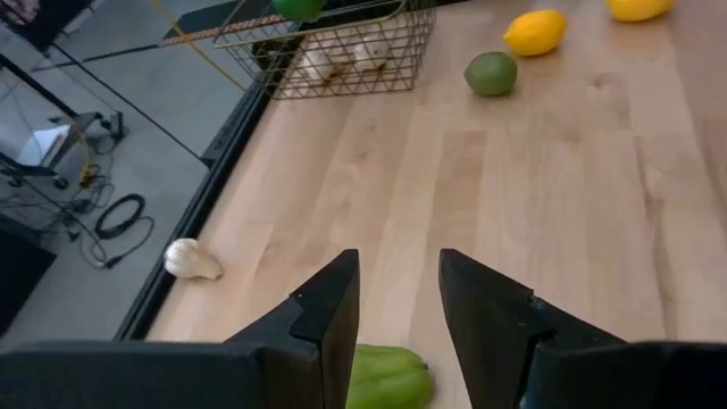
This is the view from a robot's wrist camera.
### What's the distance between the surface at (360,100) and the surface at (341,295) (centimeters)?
Approximately 48.2 centimeters.

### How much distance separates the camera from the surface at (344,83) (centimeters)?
Approximately 55.8 centimeters.

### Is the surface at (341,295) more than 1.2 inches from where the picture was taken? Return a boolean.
True

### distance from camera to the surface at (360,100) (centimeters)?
Approximately 52.5 centimeters.

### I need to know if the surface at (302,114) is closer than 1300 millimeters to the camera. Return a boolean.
True

